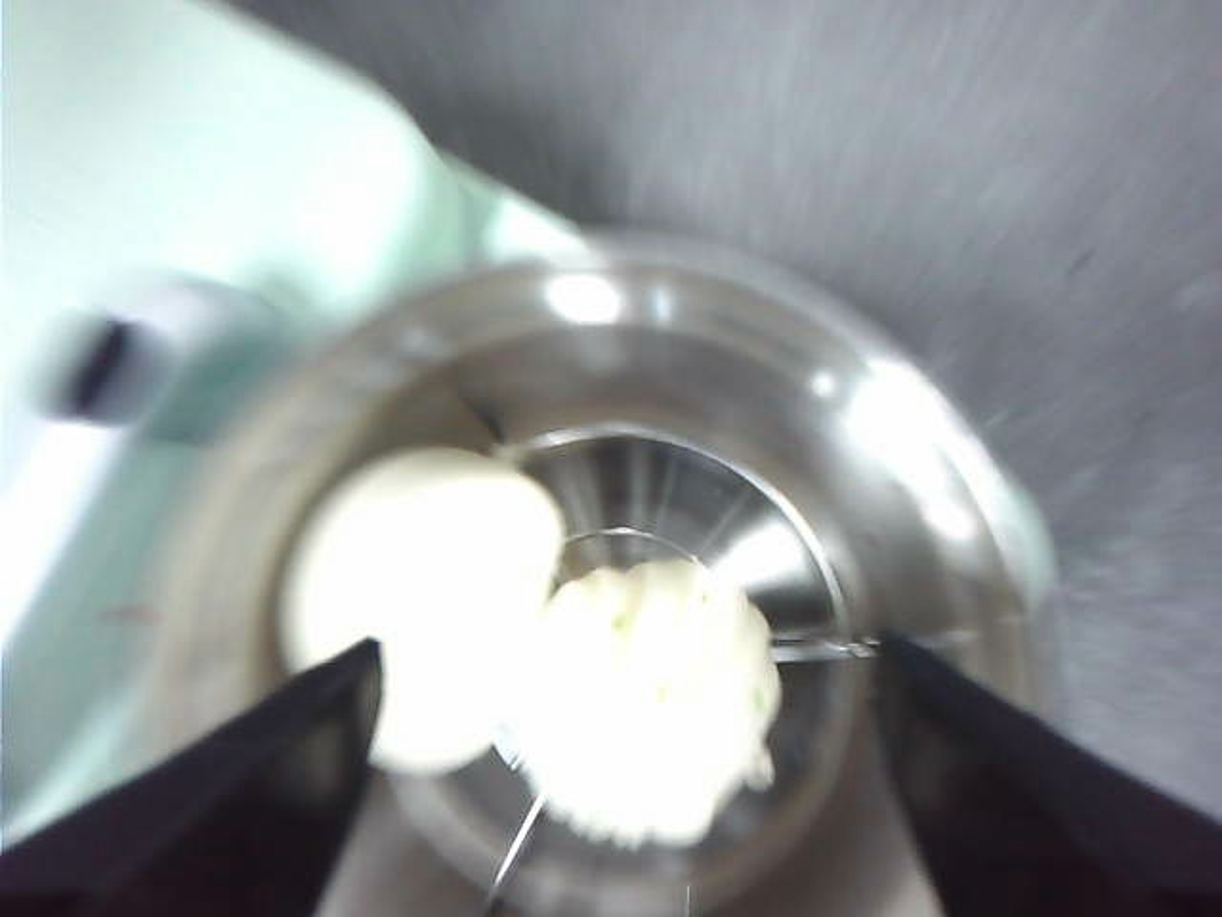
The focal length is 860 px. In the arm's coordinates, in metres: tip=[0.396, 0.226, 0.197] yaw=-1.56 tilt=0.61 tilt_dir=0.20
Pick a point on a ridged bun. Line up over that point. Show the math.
Ridged bun: pixel (659, 696)
Going straight down, the gripper lands at: (656, 660)
Gap right in the image ≈ 0.000 m
Gap up in the image ≈ -0.006 m
Image right, in the arm's axes = (cos(yaw), sin(yaw)) = (cos(-1.56), sin(-1.56)) = (0.011, -1.000)
Image up, in the arm's axes = (-sin(yaw), cos(yaw)) = (1.000, 0.011)
Move = gap right × image right + gap up × image up = 0.000 × (0.011, -1.000) + (-0.006) × (1.000, 0.011) = (-0.006, 0.000) m
Goal = tip + move = (0.396, 0.226) + (-0.006, 0.000) = (0.390, 0.226) m
Length of the move = √((-0.006)² + 0.000²) = 0.006 m
Lined up already (within 0.02 m)? 0.006 < 0.02, so yes
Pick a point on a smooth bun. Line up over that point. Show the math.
Smooth bun: pixel (428, 591)
Going straight down, the gripper lands at: (656, 660)
Gap right in the image ≈ -0.041 m
Gap up in the image ≈ 0.012 m
Image right, in the arm's axes = (cos(yaw), sin(yaw)) = (cos(-1.56), sin(-1.56)) = (0.011, -1.000)
Image up, in the arm's axes = (-sin(yaw), cos(yaw)) = (1.000, 0.011)
Move = gap right × image right + gap up × image up = -0.041 × (0.011, -1.000) + 0.012 × (1.000, 0.011) = (0.012, 0.041) m
Goal = tip + move = (0.396, 0.226) + (0.012, 0.041) = (0.408, 0.267) m
Length of the move = √(0.012² + 0.041²) = 0.043 m
Lined up already (within 0.02 m)? 0.043 ≥ 0.02, so no
